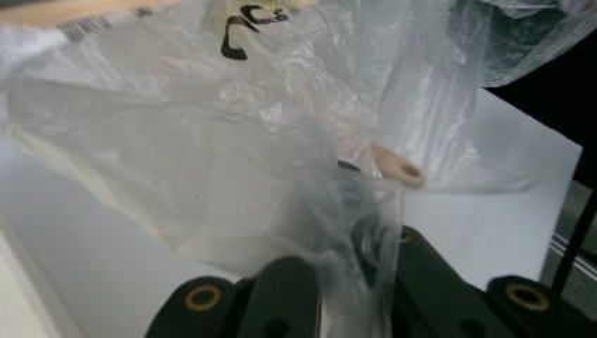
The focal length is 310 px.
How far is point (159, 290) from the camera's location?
0.197 metres

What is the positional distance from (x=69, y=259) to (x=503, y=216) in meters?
0.355

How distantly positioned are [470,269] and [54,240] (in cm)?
30.9

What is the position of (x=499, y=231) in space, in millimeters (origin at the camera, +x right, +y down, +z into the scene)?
(183, 57, 277)

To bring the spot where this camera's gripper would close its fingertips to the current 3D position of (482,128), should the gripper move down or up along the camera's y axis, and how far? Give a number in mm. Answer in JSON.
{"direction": "up", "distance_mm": 56}

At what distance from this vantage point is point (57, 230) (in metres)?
0.204

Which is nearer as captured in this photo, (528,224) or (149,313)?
(149,313)

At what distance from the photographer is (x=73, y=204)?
217 mm

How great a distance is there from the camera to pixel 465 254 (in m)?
0.256

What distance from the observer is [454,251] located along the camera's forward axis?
256 millimetres

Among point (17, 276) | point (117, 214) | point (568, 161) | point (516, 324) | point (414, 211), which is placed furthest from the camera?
point (568, 161)

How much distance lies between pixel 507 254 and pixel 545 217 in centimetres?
7.6

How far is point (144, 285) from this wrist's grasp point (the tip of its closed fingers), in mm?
154

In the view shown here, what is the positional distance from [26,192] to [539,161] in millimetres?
490

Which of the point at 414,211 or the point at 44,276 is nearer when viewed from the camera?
the point at 44,276

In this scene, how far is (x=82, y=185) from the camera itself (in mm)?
224

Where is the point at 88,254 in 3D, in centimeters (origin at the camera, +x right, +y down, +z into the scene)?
(-13.9, 5.6, 20.0)

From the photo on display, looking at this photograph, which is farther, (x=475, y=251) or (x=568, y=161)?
(x=568, y=161)

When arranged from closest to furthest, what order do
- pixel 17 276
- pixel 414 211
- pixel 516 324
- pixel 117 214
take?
pixel 516 324
pixel 17 276
pixel 117 214
pixel 414 211

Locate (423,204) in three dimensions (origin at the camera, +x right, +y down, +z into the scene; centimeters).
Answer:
(11.3, 3.3, 27.8)

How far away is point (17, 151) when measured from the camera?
231mm

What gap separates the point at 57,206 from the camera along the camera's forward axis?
214mm

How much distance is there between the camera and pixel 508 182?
0.317 meters

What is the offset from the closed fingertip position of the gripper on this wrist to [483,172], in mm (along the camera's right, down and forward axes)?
(183, -4, 203)

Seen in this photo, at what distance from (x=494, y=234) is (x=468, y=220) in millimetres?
26

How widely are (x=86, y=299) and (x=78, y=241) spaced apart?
0.040m

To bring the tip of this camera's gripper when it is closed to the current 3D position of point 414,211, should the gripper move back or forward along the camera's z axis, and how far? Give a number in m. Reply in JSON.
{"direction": "forward", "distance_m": 0.158}
